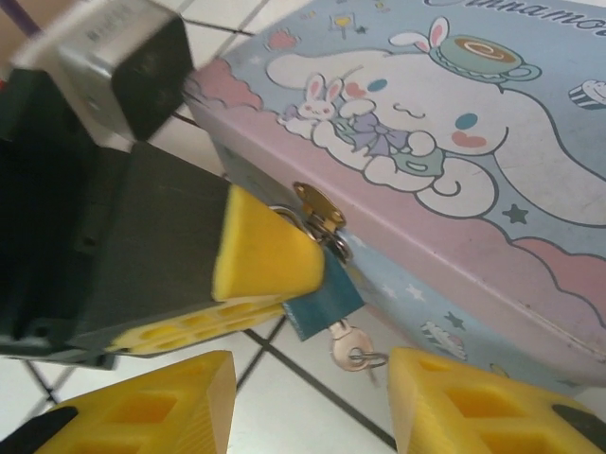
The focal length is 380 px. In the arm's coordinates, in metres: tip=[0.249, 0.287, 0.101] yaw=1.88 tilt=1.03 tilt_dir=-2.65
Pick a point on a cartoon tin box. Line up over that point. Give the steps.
Cartoon tin box: pixel (447, 118)
Going straight down, the gripper lands at: (370, 405)
Offset right in the image ≈ 0.047 m
Offset up in the image ≈ 0.075 m
Image right, in the arm's axes = (cos(yaw), sin(yaw)) = (cos(1.88), sin(1.88)) = (-0.304, 0.953)
Image up, in the arm's axes = (-sin(yaw), cos(yaw)) = (-0.953, -0.304)
Move = offset right * image right + offset up * image up = 0.047 * (-0.304, 0.953) + 0.075 * (-0.953, -0.304) = (-0.086, 0.022) m
Target = tip + move = (0.249, 0.287) + (-0.086, 0.022) = (0.163, 0.309) m
Distance to move = sqrt((-0.086)^2 + 0.022^2) = 0.089 m
Lined up before moving (within 0.02 m)? 0.089 >= 0.02, so no
